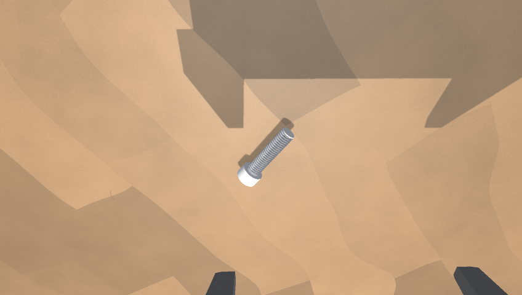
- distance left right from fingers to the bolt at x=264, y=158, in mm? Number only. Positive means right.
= -31
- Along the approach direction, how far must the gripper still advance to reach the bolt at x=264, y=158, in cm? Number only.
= 6.1
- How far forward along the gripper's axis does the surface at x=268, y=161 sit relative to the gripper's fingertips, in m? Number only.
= 0.060
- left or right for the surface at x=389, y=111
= right
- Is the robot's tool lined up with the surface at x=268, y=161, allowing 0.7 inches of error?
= No.
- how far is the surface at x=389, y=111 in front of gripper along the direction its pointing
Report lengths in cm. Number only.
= 6.7
